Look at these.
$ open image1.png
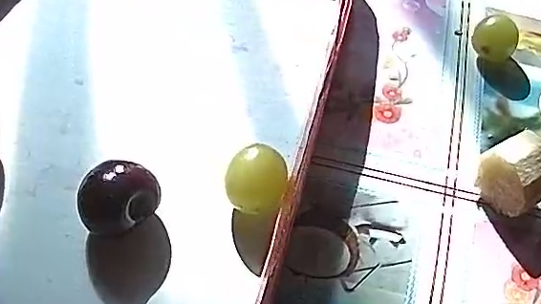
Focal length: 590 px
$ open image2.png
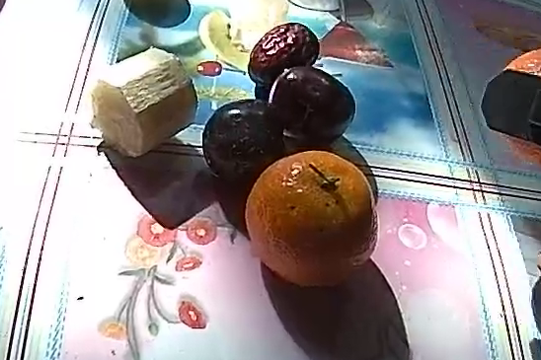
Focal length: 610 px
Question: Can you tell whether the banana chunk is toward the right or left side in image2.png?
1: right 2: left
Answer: 2

